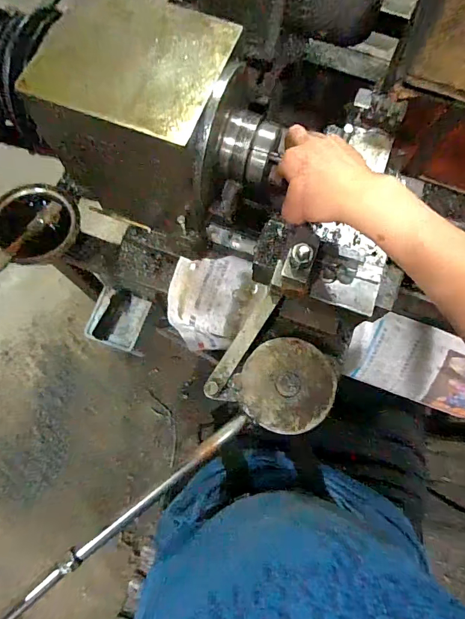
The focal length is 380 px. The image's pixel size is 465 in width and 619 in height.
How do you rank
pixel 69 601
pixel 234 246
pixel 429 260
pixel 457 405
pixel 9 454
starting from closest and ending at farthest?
pixel 429 260 < pixel 234 246 < pixel 457 405 < pixel 69 601 < pixel 9 454

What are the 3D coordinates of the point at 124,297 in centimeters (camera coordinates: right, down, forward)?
(-18.3, -2.0, 65.3)

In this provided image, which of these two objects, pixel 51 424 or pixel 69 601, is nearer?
pixel 69 601

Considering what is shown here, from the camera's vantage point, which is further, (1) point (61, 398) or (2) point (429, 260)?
(1) point (61, 398)

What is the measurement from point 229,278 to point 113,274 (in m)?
0.21

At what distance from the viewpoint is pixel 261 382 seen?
0.41 m

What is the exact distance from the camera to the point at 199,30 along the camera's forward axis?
37.4 centimetres

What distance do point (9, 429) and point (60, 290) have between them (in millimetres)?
480

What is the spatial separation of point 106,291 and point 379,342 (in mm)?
458

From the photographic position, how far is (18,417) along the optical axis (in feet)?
4.20

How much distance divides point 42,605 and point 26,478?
0.35 meters

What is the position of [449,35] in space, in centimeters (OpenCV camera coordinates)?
(25.3, -32.0, 43.3)

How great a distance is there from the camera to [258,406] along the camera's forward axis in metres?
0.41

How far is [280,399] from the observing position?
1.340 ft

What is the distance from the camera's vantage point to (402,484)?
0.58 meters

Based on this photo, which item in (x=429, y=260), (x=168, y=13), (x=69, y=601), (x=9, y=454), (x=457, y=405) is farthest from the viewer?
(x=9, y=454)

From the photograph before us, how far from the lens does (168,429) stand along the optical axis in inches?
49.26

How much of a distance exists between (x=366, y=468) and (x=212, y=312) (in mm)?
344

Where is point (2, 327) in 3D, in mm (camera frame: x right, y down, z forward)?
(-795, 60, 1350)

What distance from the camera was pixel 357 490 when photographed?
526 millimetres

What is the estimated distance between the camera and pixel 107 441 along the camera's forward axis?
127.8 cm

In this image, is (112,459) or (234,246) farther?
(112,459)

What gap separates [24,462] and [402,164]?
134.7 cm
